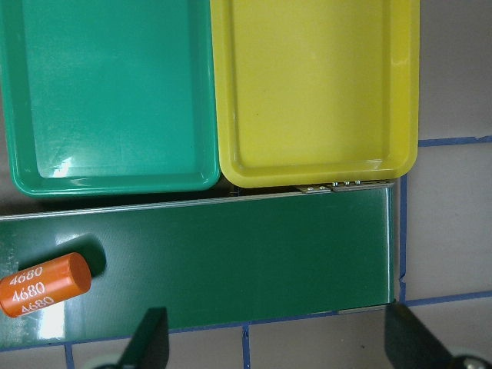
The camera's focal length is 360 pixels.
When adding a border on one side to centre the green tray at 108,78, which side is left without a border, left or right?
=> right
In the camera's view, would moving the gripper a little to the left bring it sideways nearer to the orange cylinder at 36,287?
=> yes
